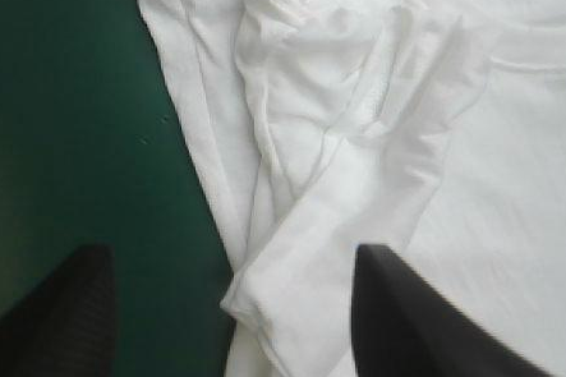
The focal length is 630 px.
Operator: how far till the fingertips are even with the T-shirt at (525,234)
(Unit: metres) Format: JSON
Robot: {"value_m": 0.160}
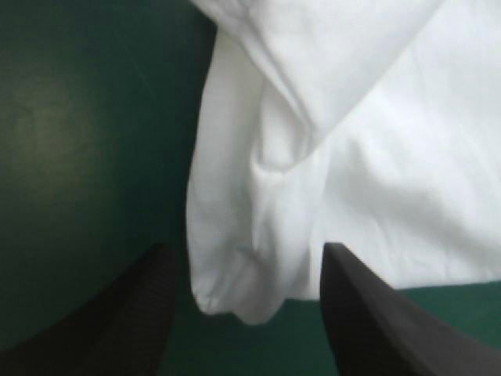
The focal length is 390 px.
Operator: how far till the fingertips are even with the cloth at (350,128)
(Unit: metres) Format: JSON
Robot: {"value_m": 0.026}
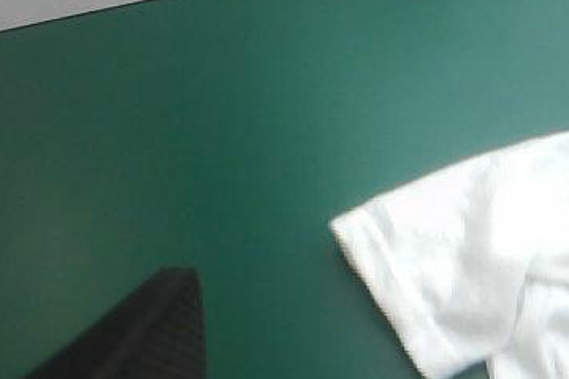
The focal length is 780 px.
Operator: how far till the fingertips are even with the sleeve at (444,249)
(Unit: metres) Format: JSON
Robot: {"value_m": 0.248}
